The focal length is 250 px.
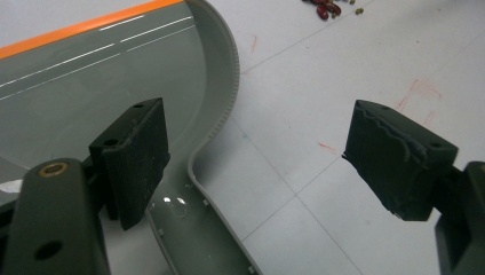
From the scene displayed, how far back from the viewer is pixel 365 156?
92 mm

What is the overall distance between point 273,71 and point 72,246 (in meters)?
0.173

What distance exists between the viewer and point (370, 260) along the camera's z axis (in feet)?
0.470

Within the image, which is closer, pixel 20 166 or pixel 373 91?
pixel 20 166

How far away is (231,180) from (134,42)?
0.423ft

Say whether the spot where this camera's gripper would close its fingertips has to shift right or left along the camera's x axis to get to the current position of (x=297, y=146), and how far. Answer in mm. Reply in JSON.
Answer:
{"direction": "right", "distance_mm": 32}

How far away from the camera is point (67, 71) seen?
170mm

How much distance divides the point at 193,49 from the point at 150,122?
0.398ft

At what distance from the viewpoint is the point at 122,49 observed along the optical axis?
0.184 m

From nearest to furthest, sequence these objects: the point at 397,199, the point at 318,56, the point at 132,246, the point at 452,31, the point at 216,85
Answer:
the point at 397,199, the point at 132,246, the point at 216,85, the point at 318,56, the point at 452,31

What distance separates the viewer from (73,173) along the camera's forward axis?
67 millimetres

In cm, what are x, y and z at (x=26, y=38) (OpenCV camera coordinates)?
(-15.6, -7.1, 17.7)

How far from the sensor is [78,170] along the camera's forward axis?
69 millimetres

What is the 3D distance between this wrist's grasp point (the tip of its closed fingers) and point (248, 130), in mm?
62

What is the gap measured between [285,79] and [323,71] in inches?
1.35

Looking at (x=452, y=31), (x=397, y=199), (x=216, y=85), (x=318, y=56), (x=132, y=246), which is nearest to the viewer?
(x=397, y=199)

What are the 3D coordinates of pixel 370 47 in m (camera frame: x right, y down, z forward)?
(0.113, -0.080, 0.219)

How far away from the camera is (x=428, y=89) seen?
20.6cm

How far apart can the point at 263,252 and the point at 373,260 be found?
0.065m

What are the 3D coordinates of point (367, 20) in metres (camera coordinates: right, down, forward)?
(0.119, -0.112, 0.234)

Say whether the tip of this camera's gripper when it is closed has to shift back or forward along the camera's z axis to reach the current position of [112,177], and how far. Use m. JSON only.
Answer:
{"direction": "back", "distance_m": 0.036}

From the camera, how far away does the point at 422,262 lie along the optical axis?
0.147 meters

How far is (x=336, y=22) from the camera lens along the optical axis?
227 millimetres

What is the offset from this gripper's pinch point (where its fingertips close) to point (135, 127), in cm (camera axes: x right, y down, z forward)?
(-4.0, 0.1, -2.6)

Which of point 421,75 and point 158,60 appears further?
point 421,75

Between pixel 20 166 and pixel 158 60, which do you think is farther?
pixel 158 60

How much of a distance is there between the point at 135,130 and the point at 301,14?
0.203 meters
